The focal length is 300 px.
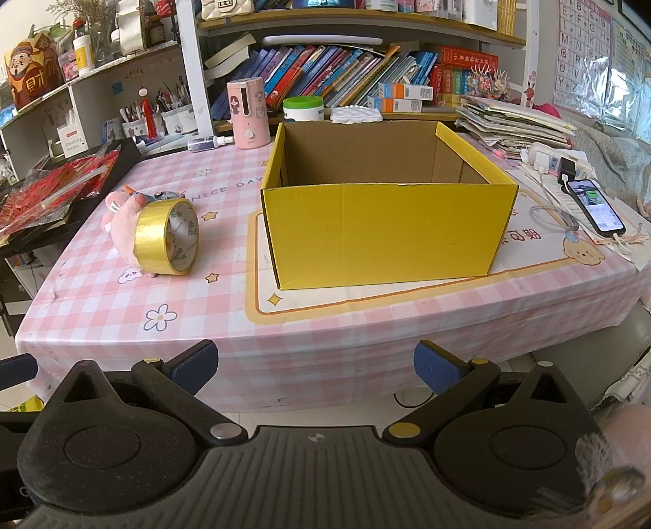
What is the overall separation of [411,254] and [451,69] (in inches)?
31.67

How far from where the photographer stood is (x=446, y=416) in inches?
2.37

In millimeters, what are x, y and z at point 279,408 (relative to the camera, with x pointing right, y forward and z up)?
(-48, 392, -194)

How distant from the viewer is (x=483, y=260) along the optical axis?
29.9cm

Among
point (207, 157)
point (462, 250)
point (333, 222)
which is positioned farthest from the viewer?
point (207, 157)

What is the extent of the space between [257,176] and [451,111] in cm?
64.2

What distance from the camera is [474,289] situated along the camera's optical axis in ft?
0.996

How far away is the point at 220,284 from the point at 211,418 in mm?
285

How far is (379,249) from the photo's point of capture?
28.5 centimetres

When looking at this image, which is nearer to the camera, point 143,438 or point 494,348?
point 143,438

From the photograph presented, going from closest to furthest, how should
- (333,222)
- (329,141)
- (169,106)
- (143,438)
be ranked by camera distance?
(143,438), (333,222), (329,141), (169,106)

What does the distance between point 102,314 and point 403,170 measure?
1.557 ft

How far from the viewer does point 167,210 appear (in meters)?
0.301

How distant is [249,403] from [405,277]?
25.4cm

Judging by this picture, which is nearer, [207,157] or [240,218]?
[240,218]

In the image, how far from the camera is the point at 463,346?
0.336m

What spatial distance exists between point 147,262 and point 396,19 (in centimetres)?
80.6

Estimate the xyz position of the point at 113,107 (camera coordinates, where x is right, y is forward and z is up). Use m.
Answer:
(-0.718, 0.798, 0.582)

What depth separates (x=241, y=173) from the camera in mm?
555

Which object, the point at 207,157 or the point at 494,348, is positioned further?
the point at 207,157

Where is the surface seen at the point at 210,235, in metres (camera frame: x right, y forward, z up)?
(-0.143, 0.405, 0.048)

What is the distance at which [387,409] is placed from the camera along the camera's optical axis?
0.915 meters

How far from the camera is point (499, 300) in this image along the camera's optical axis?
291mm
